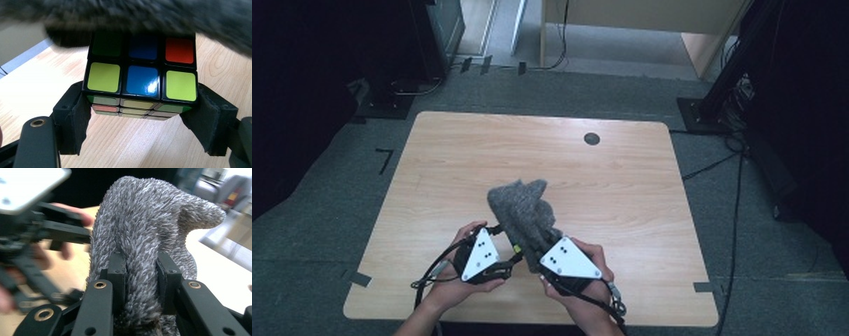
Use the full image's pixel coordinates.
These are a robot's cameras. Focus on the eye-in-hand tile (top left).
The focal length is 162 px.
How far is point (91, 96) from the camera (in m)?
0.085
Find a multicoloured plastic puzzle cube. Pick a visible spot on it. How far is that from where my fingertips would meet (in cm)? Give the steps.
Where the fingertips would meet: pixel (133, 99), depth ≈ 11.4 cm
Multicoloured plastic puzzle cube: pixel (142, 74), depth ≈ 8.4 cm
Forward = object depth - fingertip depth = 8.4 - 11.4 = -3.0 cm
Right of the fingertips ≈ 0.2 cm
Down from the fingertips ≈ -1.5 cm
Distance = √(forward² + right² + down²) = √((-3.0)² + 0.2² + (-1.5)²) = 3.4 cm
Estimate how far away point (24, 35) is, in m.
1.433
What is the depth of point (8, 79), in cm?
41.5
